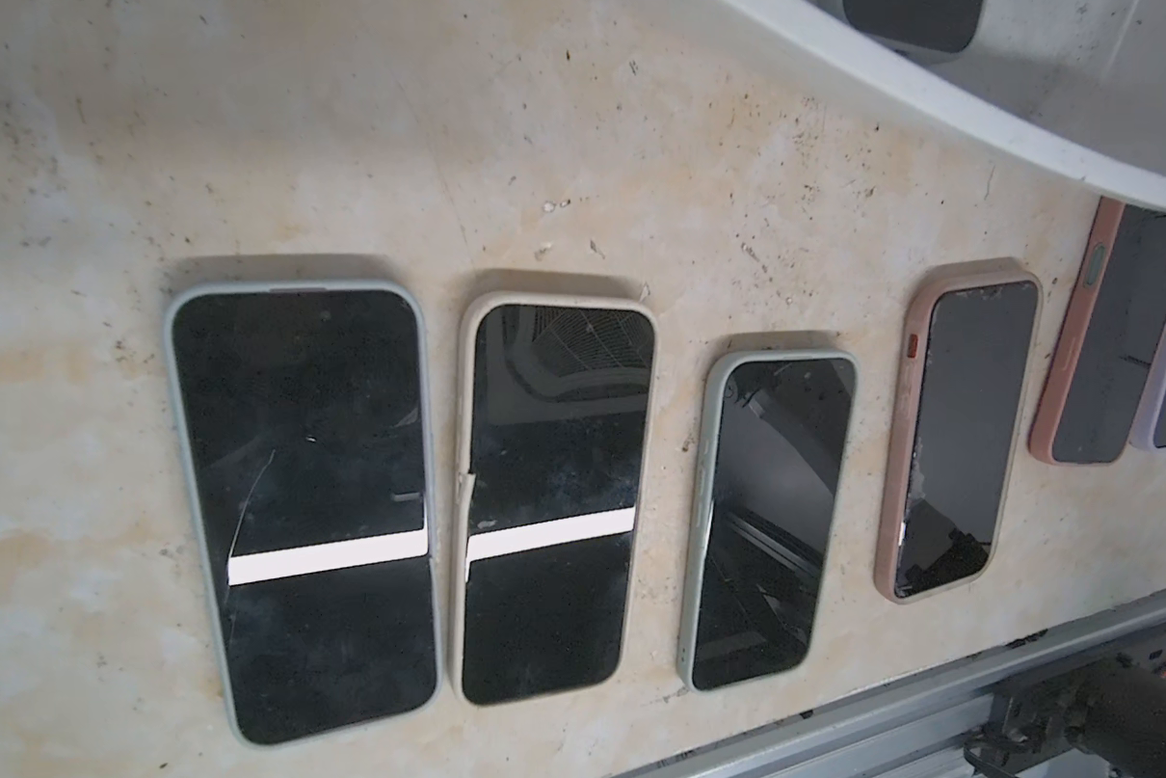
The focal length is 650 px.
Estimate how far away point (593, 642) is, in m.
0.264
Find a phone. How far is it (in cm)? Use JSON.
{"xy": [293, 361], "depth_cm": 19.4}
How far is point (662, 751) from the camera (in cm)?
31.0
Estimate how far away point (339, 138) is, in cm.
18.9
